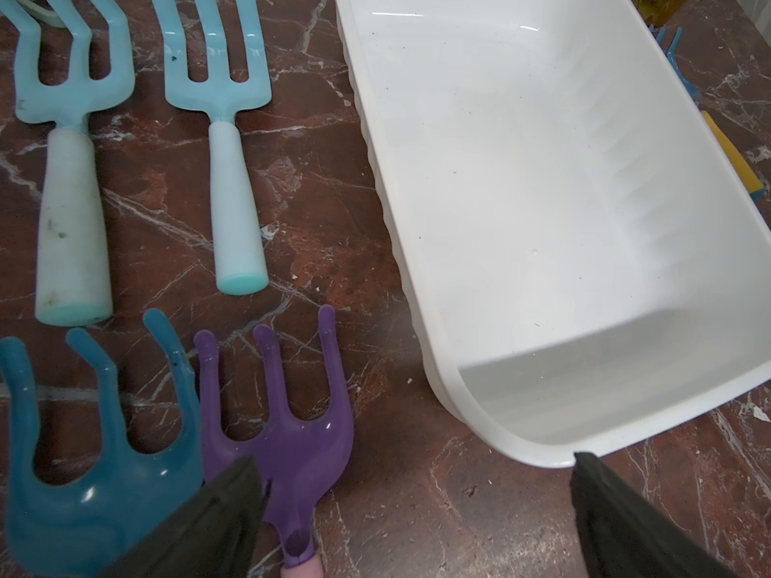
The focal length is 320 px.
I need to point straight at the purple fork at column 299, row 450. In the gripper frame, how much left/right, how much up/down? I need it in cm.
left 5.8 centimetres, down 5.5 centimetres

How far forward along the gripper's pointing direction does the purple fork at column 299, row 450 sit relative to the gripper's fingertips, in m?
0.049 metres

